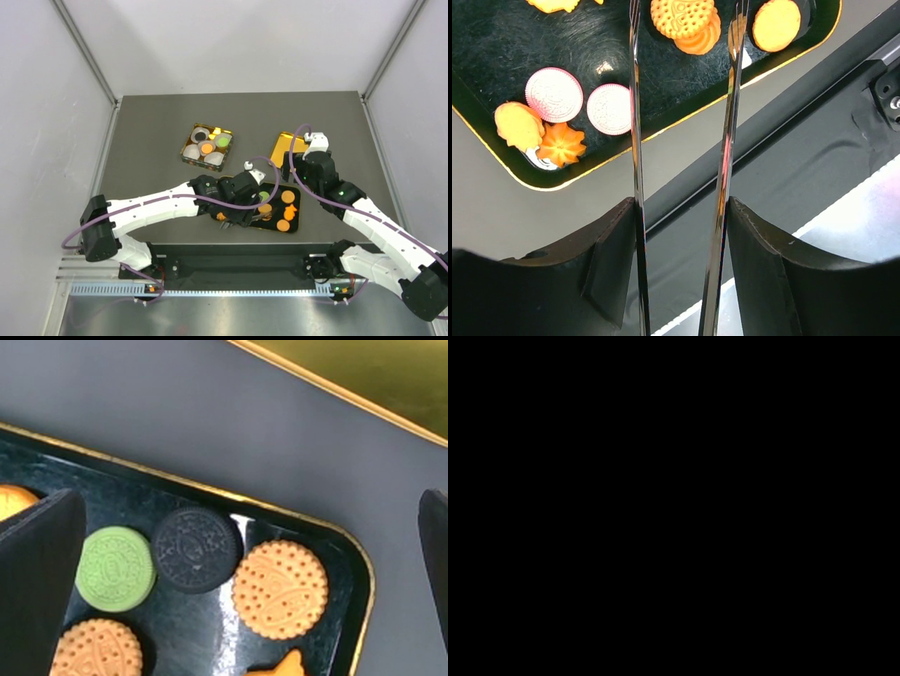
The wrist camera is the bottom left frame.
Hey, how wide's the orange round at (280, 588) in inches? Leave out the unit. Answer: 1.9
how far away is the green disc at (115, 566) from the camera in this shot
Measure in inches. Leave out the unit. Answer: 11.6
What is the distance between the camera and the orange round at (280, 588) in inches? Leave out the unit. Answer: 11.0
Looking at the black disc at (196, 544), how wide is it in inches? Leave out the unit. Answer: 1.8
